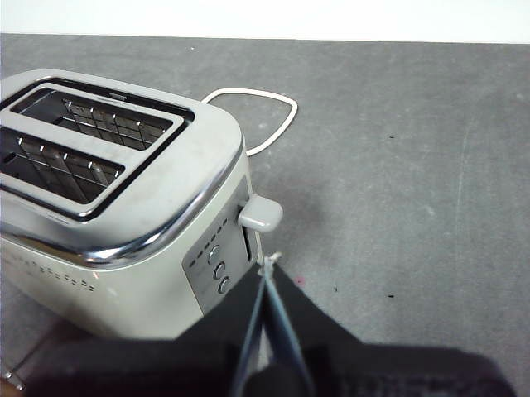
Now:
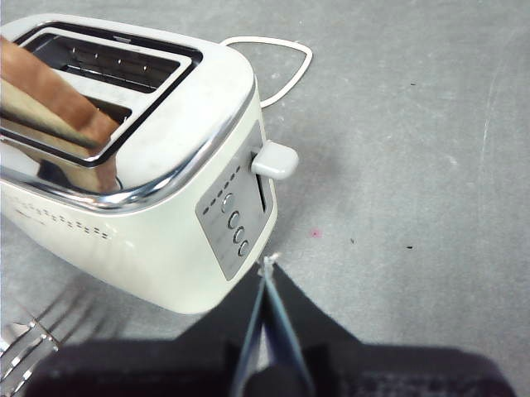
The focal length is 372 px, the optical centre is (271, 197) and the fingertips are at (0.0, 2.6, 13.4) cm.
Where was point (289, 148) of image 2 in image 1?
[274, 202]
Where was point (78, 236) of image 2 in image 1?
[64, 287]
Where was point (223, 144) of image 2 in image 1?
[211, 199]
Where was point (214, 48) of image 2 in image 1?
[206, 108]
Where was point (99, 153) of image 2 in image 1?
[91, 208]
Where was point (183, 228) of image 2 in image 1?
[169, 281]
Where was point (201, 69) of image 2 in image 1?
[193, 128]
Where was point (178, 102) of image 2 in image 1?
[170, 159]
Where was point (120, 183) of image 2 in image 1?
[110, 238]
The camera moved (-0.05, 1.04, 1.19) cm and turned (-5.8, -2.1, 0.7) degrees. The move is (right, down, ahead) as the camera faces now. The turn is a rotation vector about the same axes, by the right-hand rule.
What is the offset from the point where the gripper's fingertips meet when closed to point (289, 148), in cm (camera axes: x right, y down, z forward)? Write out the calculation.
In image 1: (274, 202)
Lens distortion: small
Corrected for the turn = (274, 202) rotated by (5.8, 2.1, -0.7) degrees = (288, 164)
Parallax in y = 164 − 148 = 16 px
Pixels from centre = 164 − 197 = -33 px
Depth = (focal length × move down − pixels from centre × move ahead) / parallax = (372 × 1.04 − (-33) × 1.19) / 16 = (386.88 − (-39.27)) / 16 = 426.15 / 16 = 26.6 cm
Right of the camera = (x − centre x) × depth / focal length = (289 − 271) × 26.6 / 372 = 1.3 cm
Down from the camera = (y − centre y) × depth / focal length = (148 − 197) × 26.6 / 372 = -3.5 cm
From the fingertips = (right, down, depth) − fingertips = (1.3, -3.5, 26.6) − (0.0, 2.6, 13.4) = (1.3, -6.1, 13.2) cm
If I closed now, would that point be between the fingertips? no
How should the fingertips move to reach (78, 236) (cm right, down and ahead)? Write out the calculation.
In image 1: (64, 287)
Lens distortion: small
Corrected for the turn = (64, 287) rotated by (5.8, 2.1, -0.7) degrees = (86, 249)
Parallax in y = 249 − 236 = 13 px
Pixels from centre = 249 − 197 = 52 px
Depth = (focal length × move down − pixels from centre × move ahead) / parallax = (372 × 1.04 − 52 × 1.19) / 13 = (386.88 − 61.88) / 13 = 325 / 13 = 25.0 cm
Right of the camera = (x − centre x) × depth / focal length = (78 − 271) × 25.0 / 372 = -13.0 cm
Down from the camera = (y − centre y) × depth / focal length = (236 − 197) × 25.0 / 372 = 2.6 cm
From the fingertips = (right, down, depth) − fingertips = (-13.0, 2.6, 25.0) − (0.0, 2.6, 13.4) = (-13.0, 0.0, 11.6) cm
If I closed now, would that point be between the fingertips? no
